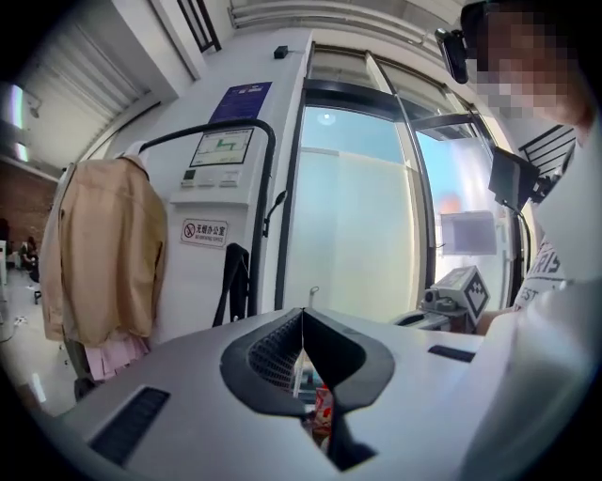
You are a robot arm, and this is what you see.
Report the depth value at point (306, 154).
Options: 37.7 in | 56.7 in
37.7 in
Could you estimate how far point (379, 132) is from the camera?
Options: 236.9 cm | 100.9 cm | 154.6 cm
100.9 cm
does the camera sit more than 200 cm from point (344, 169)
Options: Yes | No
No
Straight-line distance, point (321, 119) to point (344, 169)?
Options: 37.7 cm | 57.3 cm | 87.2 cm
57.3 cm
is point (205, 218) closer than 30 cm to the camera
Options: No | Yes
No
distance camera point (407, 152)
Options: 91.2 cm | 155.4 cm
91.2 cm
